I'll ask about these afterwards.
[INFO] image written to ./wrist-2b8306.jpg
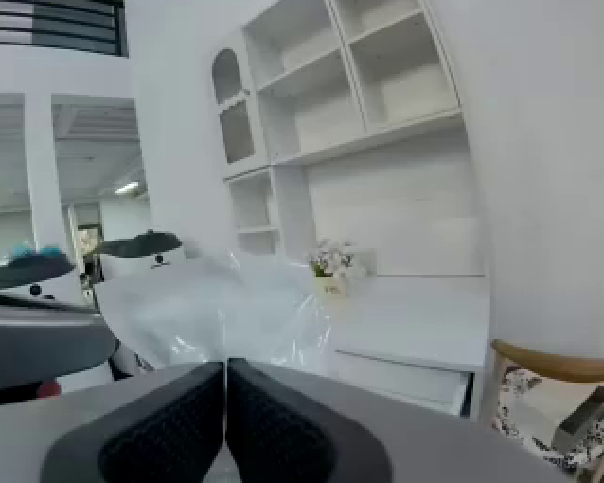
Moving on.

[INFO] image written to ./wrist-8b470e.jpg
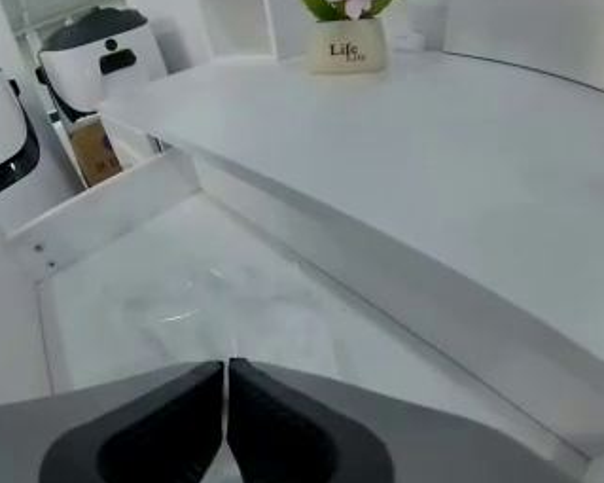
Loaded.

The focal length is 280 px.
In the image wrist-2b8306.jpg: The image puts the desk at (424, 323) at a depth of 0.69 metres.
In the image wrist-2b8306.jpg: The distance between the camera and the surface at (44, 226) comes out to 1.47 metres.
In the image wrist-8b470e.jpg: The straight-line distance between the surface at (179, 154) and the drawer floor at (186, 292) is 0.20 metres.
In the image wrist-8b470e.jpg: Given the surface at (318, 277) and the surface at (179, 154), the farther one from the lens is the surface at (179, 154).
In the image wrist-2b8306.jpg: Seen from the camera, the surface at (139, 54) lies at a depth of 1.89 metres.
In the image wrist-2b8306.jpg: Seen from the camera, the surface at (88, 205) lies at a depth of 3.36 metres.
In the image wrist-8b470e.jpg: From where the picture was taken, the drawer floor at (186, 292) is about 0.28 metres away.
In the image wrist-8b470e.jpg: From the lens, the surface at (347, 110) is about 0.28 metres away.
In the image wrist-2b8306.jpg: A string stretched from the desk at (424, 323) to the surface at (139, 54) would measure 2.73 metres.
